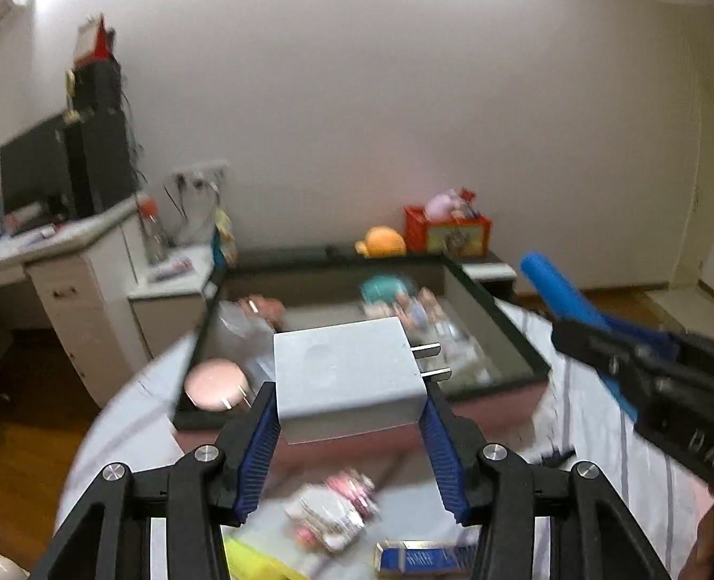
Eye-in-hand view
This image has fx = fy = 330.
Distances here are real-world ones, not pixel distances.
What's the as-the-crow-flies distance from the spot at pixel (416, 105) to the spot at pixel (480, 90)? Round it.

32 cm

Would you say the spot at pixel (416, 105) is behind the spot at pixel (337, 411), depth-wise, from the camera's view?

yep

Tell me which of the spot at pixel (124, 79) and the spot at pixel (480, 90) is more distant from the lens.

the spot at pixel (480, 90)

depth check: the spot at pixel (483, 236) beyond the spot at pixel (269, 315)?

yep

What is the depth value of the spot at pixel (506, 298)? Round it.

124 cm

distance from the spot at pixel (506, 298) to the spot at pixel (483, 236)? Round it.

27 cm

